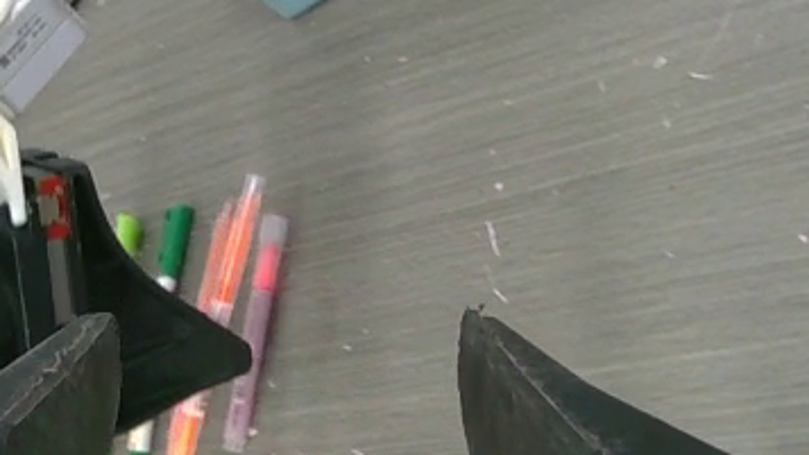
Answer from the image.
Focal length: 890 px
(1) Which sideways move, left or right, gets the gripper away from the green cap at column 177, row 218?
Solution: right
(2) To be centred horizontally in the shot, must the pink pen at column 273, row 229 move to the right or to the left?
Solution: right
